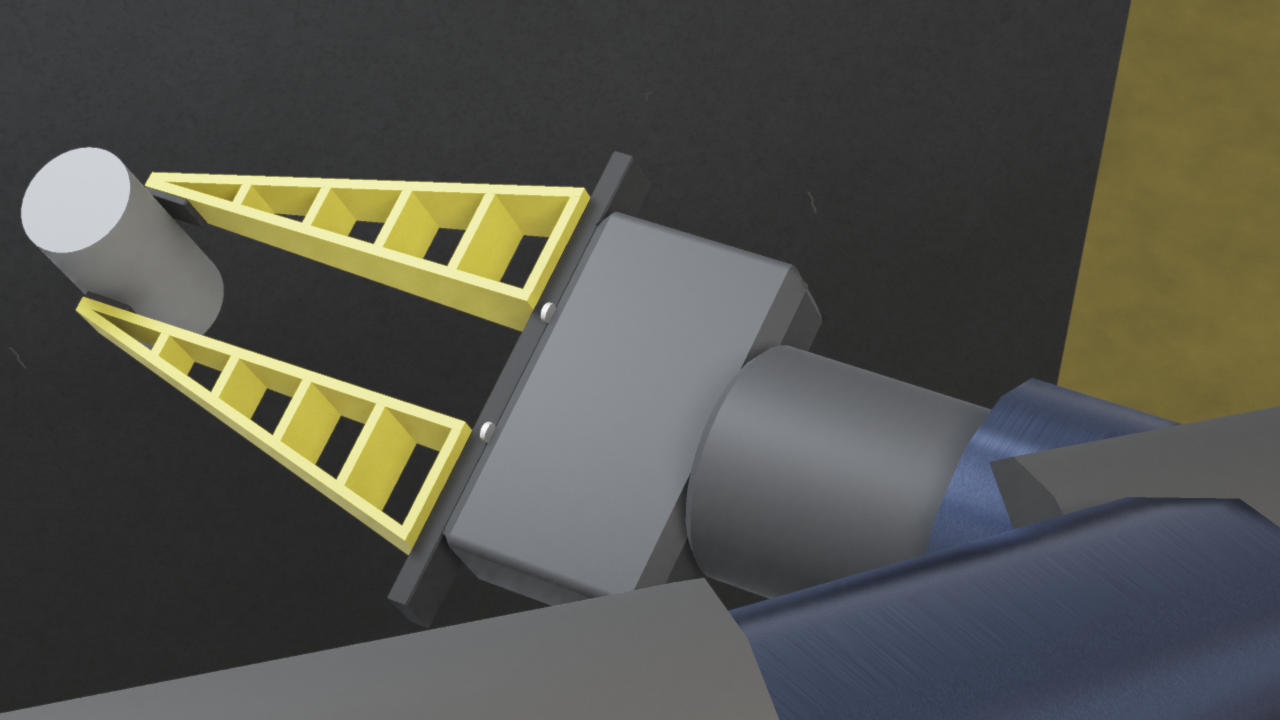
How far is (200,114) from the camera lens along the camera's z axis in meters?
1.181

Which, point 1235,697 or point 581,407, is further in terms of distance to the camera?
point 581,407

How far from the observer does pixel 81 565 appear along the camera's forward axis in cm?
133.5

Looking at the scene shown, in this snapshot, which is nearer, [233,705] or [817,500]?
[233,705]

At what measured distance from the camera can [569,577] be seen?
2.425ft

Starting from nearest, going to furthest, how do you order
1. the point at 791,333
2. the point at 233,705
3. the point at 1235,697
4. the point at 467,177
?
the point at 233,705 → the point at 1235,697 → the point at 791,333 → the point at 467,177

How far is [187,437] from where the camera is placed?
1301 millimetres

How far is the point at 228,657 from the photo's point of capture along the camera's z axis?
1409 mm

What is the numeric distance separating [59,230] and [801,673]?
34.0cm

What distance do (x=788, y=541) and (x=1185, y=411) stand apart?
1.709 m

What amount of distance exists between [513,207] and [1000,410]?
15.8 cm

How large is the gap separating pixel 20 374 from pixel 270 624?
0.683 feet

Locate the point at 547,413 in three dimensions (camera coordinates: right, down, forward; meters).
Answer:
(-0.022, 0.013, 0.760)

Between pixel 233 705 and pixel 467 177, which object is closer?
pixel 233 705

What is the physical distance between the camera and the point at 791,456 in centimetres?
71.7

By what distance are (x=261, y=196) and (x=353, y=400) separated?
0.074 m

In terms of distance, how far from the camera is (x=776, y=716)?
46.2 cm

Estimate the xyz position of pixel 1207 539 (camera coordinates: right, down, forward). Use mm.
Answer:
(114, 36, 633)

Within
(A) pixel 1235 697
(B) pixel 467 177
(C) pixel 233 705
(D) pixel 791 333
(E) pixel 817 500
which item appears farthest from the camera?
(B) pixel 467 177

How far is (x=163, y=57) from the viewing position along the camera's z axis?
3.794 feet

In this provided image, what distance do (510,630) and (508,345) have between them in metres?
0.845

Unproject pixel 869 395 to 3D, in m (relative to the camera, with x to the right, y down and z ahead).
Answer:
(0.053, 0.008, 0.724)

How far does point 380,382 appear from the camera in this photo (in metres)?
1.314
